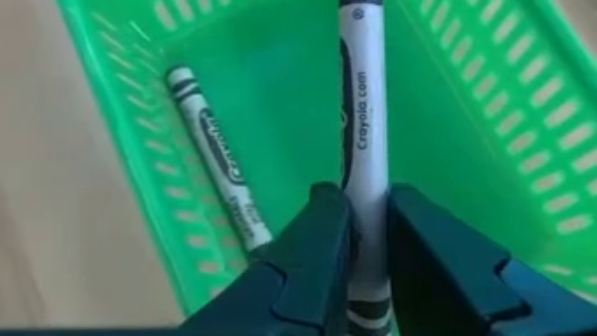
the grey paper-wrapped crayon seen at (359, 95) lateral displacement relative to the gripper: left: 3 millimetres
